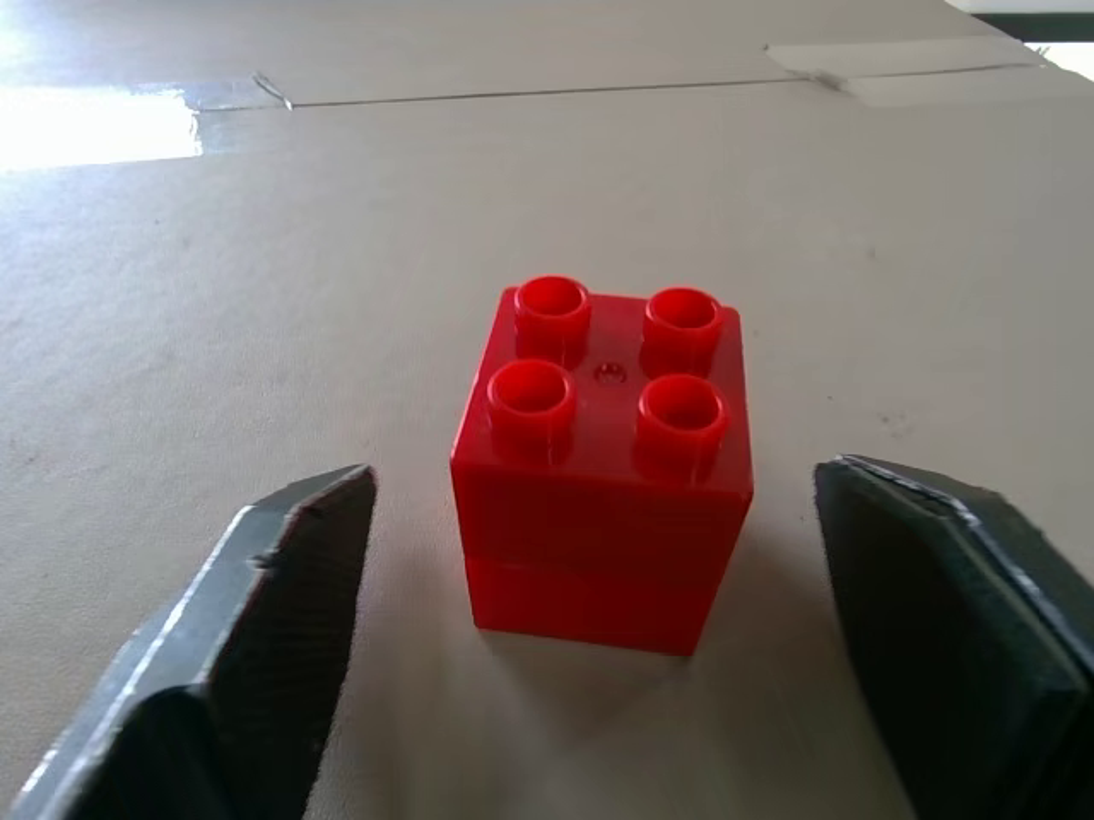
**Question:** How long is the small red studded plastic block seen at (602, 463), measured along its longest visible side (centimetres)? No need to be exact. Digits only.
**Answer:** 5

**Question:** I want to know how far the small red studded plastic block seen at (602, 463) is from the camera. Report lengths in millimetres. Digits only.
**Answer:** 71

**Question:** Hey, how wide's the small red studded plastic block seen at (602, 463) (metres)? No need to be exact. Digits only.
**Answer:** 0.03

